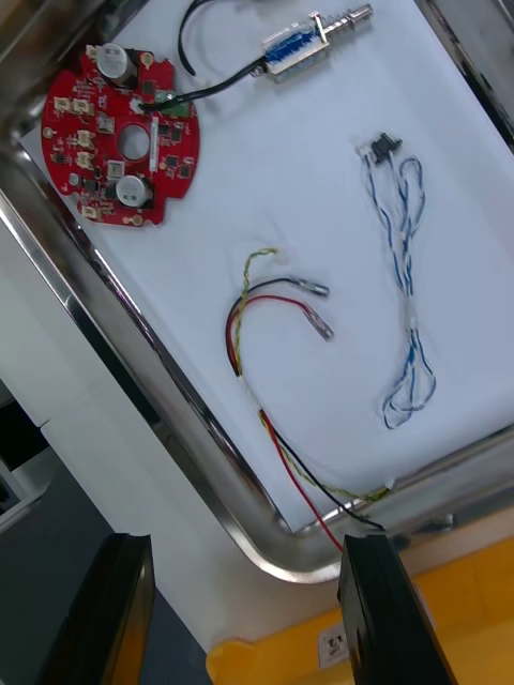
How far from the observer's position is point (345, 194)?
0.221m

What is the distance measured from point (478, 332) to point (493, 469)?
0.072 meters

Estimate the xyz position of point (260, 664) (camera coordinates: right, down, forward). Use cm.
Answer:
(0.9, 21.5, 27.8)

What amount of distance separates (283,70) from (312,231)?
0.081m

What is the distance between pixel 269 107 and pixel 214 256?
8.3 cm

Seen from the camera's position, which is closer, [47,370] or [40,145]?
[40,145]

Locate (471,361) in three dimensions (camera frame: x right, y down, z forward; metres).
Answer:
(0.119, 0.010, 0.224)

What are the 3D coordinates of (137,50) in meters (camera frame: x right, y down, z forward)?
(-0.059, -0.155, 0.222)

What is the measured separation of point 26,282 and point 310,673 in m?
0.298

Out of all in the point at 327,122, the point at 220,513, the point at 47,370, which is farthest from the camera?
the point at 47,370

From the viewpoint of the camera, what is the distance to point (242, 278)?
243 mm

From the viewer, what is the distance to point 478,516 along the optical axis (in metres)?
0.211

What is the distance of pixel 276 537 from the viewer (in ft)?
0.847

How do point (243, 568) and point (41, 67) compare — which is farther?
point (243, 568)

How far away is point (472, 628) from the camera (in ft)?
0.649

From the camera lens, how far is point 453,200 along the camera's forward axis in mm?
210

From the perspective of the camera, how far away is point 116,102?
228mm

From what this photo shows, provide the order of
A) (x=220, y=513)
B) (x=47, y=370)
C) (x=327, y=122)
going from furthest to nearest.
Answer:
(x=47, y=370) > (x=220, y=513) > (x=327, y=122)

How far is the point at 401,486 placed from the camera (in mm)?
245

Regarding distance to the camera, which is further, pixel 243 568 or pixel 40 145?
pixel 243 568

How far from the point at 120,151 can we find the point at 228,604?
311 millimetres

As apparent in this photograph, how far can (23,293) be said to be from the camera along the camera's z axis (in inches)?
11.14

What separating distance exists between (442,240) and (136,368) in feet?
0.591
